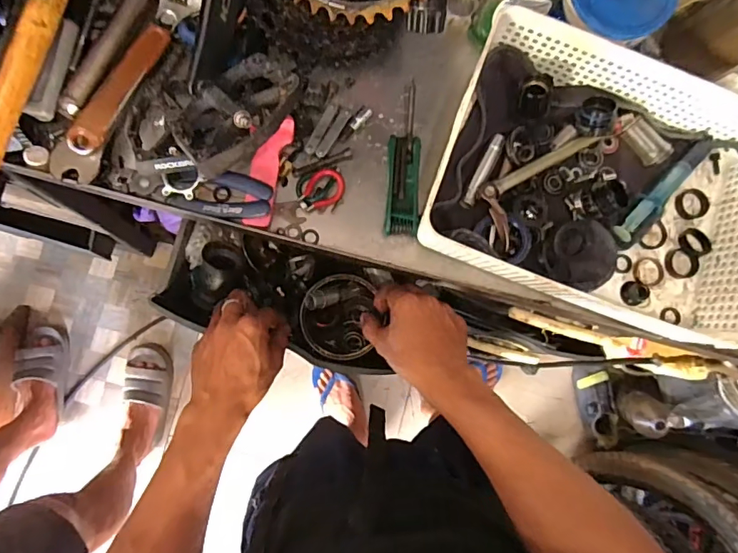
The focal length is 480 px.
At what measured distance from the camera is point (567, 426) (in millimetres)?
1338

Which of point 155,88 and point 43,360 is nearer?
point 155,88

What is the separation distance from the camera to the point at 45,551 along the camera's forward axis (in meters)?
0.613

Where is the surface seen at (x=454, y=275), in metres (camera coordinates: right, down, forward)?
(0.091, -0.001, 0.517)

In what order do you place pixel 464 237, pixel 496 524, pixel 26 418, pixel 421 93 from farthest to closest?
pixel 26 418
pixel 421 93
pixel 464 237
pixel 496 524

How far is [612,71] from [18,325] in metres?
1.440

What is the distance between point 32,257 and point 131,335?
336 millimetres

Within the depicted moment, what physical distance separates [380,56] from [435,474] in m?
0.461

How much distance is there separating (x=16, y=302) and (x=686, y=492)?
1.644m

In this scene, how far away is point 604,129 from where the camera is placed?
0.515m

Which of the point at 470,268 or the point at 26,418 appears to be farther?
the point at 26,418

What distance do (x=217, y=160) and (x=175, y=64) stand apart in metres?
0.172

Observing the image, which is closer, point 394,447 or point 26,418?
point 394,447

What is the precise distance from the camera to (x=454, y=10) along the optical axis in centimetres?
55.8

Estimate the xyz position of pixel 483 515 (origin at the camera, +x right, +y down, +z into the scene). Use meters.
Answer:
(0.105, 0.218, 0.440)

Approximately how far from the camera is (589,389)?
51.86 inches

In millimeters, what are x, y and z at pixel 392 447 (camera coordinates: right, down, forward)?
(29, 208, 586)

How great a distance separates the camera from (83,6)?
0.488 meters

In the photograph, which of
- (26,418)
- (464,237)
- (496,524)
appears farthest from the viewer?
(26,418)

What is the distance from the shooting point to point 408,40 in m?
0.550

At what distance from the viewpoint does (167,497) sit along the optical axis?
39.3 cm

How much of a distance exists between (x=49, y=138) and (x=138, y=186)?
101 mm

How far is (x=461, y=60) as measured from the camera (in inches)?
21.82
